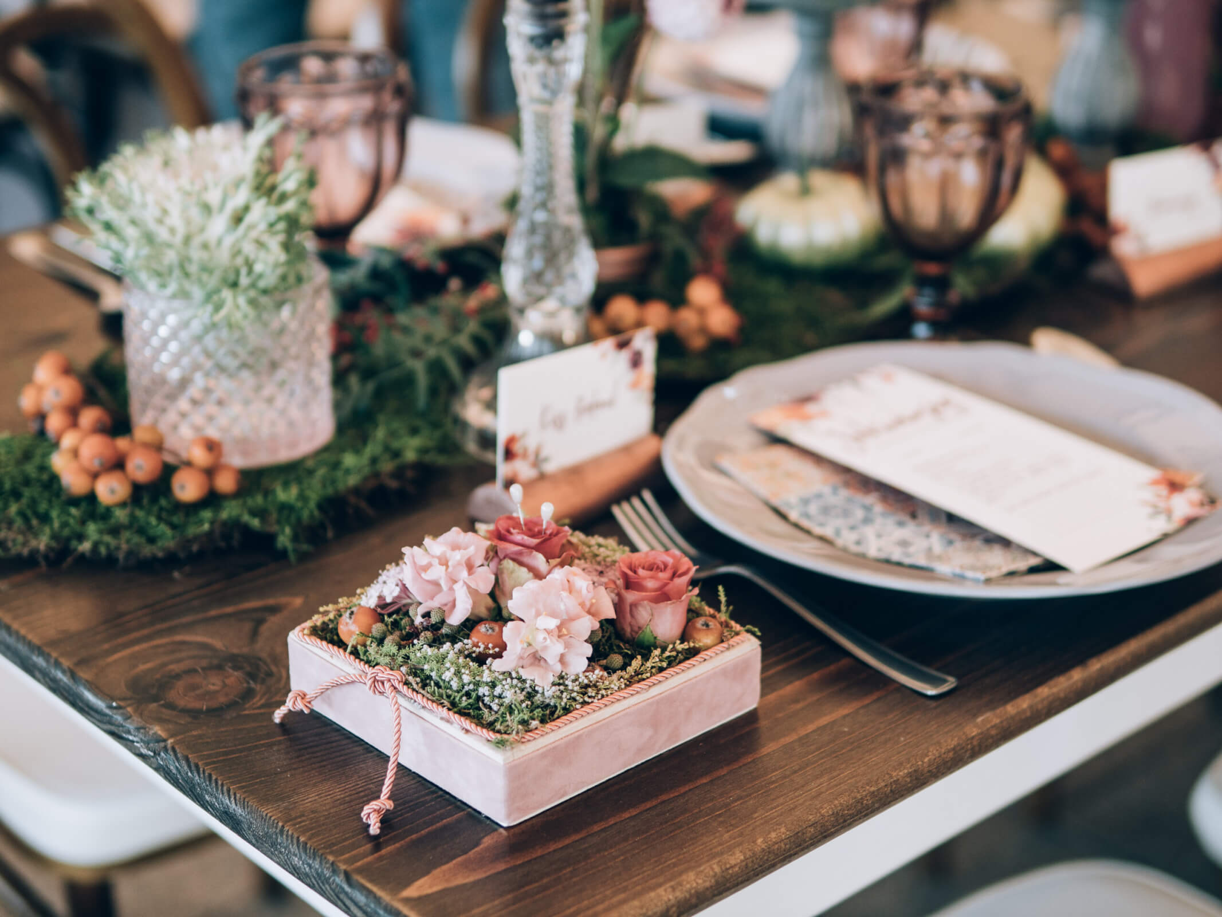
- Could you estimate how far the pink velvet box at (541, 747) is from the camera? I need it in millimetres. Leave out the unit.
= 658
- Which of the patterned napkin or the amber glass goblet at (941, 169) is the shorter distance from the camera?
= patterned napkin
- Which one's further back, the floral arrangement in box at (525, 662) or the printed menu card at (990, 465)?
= printed menu card
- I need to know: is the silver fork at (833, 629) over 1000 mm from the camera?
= no
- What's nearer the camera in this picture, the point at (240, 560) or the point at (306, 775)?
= point at (306, 775)
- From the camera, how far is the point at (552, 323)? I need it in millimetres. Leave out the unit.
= 918
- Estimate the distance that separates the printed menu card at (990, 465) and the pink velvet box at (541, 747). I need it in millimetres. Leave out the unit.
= 309
